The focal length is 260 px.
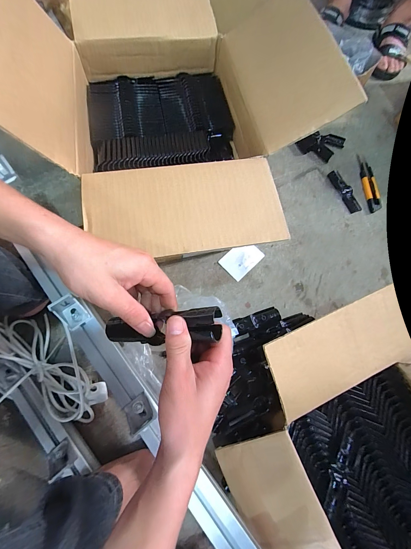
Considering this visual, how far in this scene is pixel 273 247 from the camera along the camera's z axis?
63.9 centimetres

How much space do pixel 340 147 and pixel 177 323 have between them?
0.77 m

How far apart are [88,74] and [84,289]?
50.4 cm

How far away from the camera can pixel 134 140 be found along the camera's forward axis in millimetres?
463

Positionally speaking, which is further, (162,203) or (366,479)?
(366,479)

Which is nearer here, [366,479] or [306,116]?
[306,116]

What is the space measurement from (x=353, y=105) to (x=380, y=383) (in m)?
0.47

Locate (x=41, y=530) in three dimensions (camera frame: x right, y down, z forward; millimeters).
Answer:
(-161, 250, 250)

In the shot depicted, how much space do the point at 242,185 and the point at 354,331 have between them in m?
0.28

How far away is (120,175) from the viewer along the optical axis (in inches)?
13.73

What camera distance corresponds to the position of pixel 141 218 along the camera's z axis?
327 mm

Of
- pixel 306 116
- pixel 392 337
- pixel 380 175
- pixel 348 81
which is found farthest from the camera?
pixel 380 175

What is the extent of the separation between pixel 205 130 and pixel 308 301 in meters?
0.43

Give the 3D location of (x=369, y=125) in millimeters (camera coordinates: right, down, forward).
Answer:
(498, -450, 774)

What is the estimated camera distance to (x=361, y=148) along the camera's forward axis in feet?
2.43

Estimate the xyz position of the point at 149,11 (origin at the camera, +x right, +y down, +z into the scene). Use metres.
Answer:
(-0.110, -0.514, 0.499)

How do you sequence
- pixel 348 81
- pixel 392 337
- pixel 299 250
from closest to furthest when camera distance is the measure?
1. pixel 348 81
2. pixel 392 337
3. pixel 299 250

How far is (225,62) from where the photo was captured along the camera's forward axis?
521 millimetres

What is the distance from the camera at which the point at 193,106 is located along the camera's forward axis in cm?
49.4

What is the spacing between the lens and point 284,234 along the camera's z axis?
0.34 metres

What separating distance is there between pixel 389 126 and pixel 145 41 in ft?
2.45

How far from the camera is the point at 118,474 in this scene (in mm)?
378

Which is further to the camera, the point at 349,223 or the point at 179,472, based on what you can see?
the point at 349,223
